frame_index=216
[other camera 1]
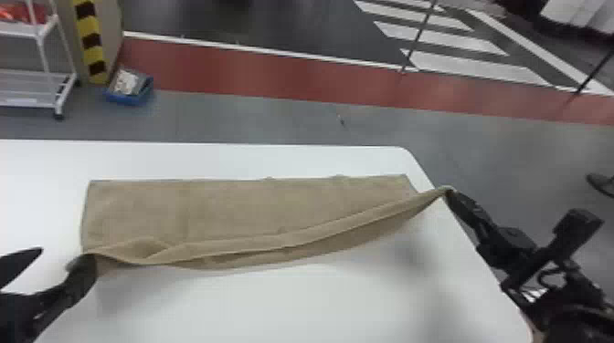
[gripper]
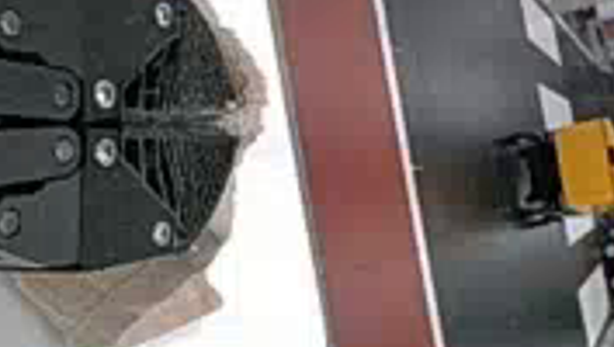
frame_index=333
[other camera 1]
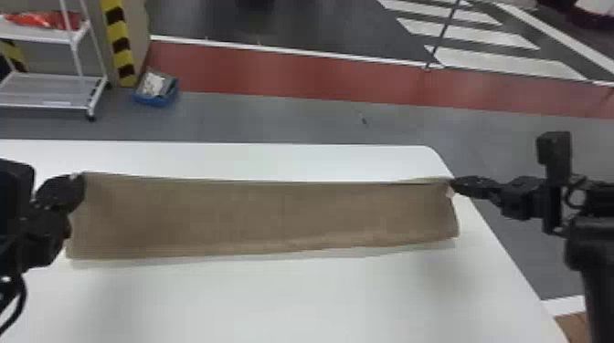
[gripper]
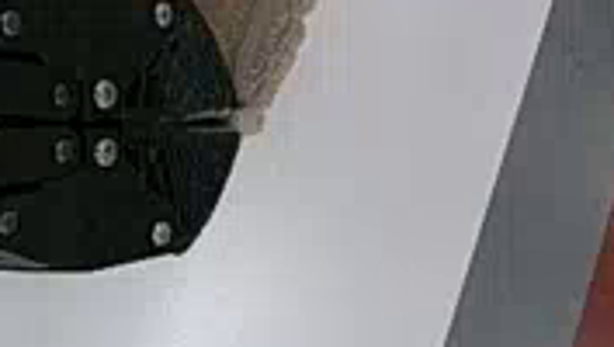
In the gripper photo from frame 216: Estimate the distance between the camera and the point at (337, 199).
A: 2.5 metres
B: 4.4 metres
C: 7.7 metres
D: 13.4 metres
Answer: A
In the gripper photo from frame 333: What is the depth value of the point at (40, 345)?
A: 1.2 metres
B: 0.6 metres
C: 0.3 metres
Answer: C
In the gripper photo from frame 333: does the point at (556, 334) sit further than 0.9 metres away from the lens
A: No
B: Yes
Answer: B
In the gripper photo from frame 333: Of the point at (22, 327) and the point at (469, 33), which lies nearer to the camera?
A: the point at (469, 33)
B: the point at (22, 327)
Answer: B
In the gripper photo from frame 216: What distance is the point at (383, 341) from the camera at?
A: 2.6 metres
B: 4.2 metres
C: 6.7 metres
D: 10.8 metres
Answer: A
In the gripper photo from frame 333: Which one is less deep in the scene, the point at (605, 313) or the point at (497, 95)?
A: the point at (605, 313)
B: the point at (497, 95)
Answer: B
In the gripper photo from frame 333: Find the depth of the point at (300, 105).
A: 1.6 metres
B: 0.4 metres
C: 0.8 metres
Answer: B
